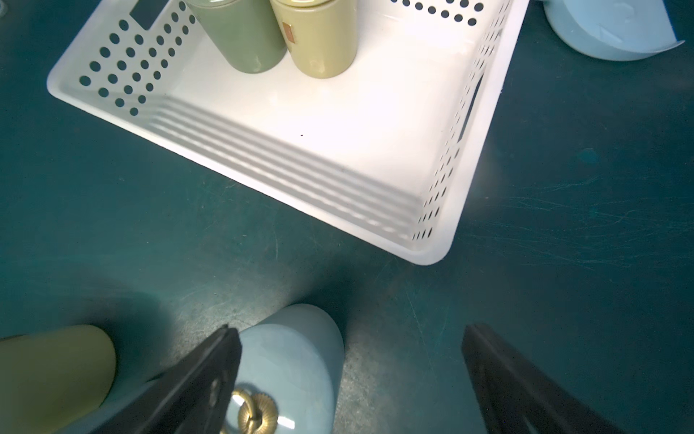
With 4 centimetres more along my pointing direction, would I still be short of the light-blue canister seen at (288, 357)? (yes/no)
no
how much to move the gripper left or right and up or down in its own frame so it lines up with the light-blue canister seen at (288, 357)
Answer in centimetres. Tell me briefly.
Go 3.5 centimetres left and 4.9 centimetres down.
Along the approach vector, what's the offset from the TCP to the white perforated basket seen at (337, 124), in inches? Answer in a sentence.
To be level with the white perforated basket seen at (337, 124), the gripper must still advance 8.6 inches.
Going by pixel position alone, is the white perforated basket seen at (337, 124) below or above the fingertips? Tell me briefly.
In the picture, the white perforated basket seen at (337, 124) is above the fingertips.
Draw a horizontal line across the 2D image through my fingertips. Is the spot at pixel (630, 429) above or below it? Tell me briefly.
In the 2D image, the spot at pixel (630, 429) is below the fingertips.
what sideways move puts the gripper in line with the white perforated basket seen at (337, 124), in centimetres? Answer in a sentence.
Relative to the jaws, the side-to-side position of the white perforated basket seen at (337, 124) is 1.2 centimetres left.
